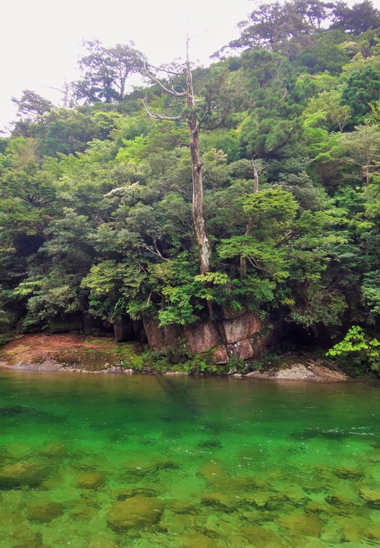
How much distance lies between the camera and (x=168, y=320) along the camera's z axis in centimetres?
1380

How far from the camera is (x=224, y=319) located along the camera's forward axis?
14.7m

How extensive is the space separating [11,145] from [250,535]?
3925 cm

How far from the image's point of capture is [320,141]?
64.1 feet

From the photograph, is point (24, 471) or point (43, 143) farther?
point (43, 143)

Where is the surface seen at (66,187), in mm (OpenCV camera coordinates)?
(-7552, -5279, 20019)

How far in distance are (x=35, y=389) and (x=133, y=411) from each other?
14.7 ft

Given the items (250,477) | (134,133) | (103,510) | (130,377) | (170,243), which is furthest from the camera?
(134,133)

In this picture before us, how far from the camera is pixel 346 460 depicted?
6.24m

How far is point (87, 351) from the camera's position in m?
16.1

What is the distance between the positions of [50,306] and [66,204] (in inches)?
234

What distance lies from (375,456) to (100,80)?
165ft

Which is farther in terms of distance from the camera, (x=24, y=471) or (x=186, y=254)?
(x=186, y=254)

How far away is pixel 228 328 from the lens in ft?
48.0

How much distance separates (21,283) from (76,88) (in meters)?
37.4

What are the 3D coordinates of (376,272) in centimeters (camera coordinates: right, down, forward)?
(739, -5, 1288)

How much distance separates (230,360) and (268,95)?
586 inches

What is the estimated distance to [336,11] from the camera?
41128 millimetres

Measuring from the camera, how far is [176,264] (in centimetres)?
1535

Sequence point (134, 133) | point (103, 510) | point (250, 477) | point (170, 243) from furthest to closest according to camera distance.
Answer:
point (134, 133) > point (170, 243) > point (250, 477) > point (103, 510)

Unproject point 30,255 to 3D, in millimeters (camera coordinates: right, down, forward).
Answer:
(-9812, -1131, 20241)

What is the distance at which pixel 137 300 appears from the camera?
15.5 m

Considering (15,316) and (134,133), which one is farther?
(134,133)
